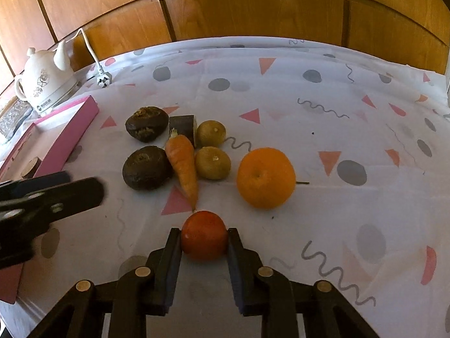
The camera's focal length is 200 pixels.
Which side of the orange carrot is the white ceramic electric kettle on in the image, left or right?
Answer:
left
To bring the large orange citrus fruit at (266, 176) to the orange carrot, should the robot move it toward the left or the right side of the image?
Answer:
left
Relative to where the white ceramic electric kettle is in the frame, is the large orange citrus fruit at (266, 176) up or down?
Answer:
down
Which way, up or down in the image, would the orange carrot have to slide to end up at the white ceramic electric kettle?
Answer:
up
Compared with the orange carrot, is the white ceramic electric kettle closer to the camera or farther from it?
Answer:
farther
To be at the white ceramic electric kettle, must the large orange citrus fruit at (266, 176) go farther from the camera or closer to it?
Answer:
farther
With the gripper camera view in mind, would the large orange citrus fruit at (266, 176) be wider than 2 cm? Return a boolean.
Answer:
true
